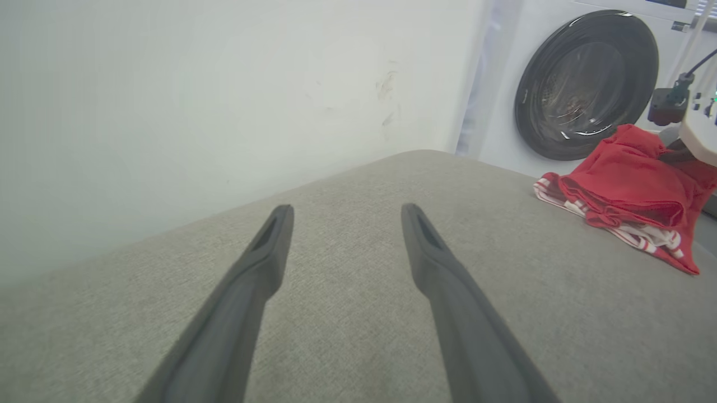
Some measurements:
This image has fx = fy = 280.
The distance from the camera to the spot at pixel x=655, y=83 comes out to 77 cm.
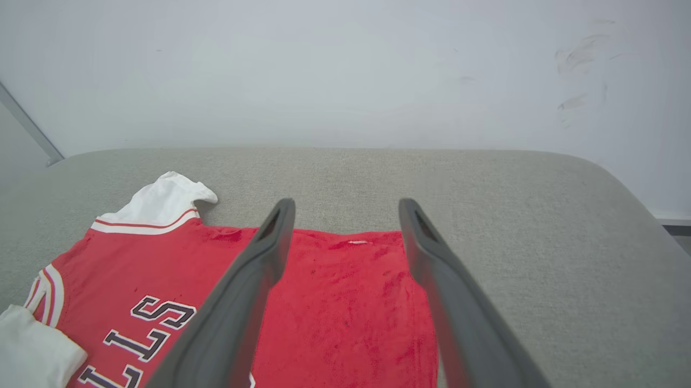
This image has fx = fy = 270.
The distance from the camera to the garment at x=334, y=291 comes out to 25 cm.
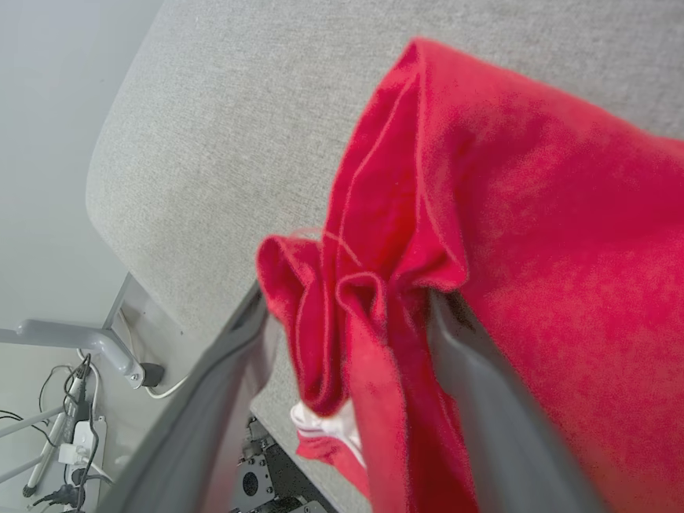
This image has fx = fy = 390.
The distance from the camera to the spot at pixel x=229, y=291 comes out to 24 cm.
